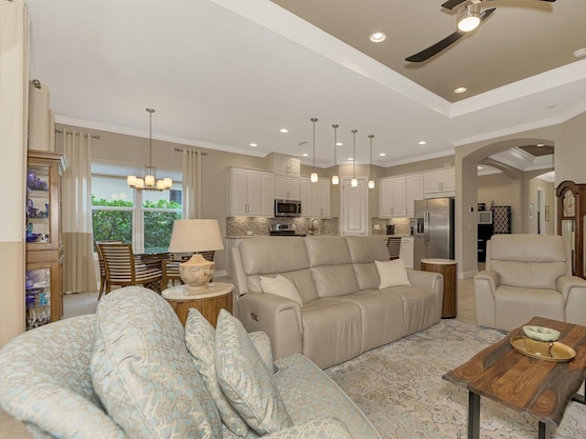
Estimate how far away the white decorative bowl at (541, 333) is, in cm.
179.4
